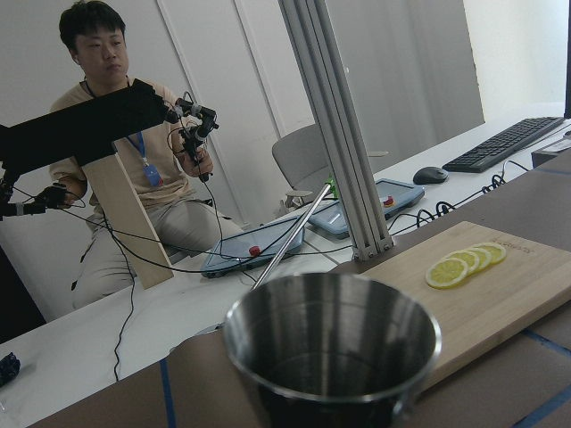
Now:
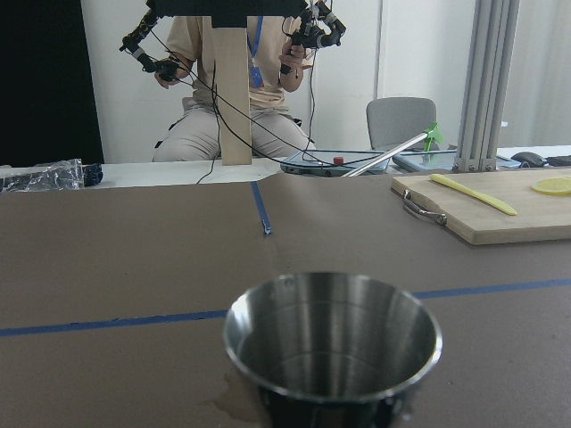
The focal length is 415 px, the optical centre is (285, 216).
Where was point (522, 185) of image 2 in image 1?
[418, 277]
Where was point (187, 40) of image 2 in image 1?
[69, 164]
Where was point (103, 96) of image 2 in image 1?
[6, 235]
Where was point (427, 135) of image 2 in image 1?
[330, 185]
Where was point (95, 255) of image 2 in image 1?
out of view
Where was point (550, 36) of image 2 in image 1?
[411, 25]
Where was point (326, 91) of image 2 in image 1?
[230, 144]
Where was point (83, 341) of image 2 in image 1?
out of view
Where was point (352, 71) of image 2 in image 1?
[247, 118]
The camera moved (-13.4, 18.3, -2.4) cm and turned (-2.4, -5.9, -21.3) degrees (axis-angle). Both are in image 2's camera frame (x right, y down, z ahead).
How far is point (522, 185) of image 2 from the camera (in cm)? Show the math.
Same point in image 1: (418, 277)
Lens distortion: small
With the camera's turn undone = (418, 277) rotated by (2.4, 5.9, 21.3) degrees = (435, 315)
Disparity in y = 315 - 185 = 130 px
Pixels from centre = 315 - 216 = 99 px
Depth = (focal length * move down - pixels from centre * move ahead) / disparity = (415 * 18.3 - 99 * (-2.4)) / 130 = (7594.5 - (-237.6)) / 130 = 7832.1 / 130 = 60.2 cm
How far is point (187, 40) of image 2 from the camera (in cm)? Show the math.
Same point in image 1: (69, 164)
Lens distortion: small
With the camera's turn undone = (69, 164) rotated by (2.4, 5.9, 21.3) degrees = (153, 84)
Disparity in y = 84 - 40 = 44 px
Pixels from centre = 84 - 216 = -132 px
Depth = (focal length * move down - pixels from centre * move ahead) / disparity = (415 * 18.3 - (-132) * (-2.4)) / 44 = (7594.5 - 316.8) / 44 = 7277.7 / 44 = 165.4 cm
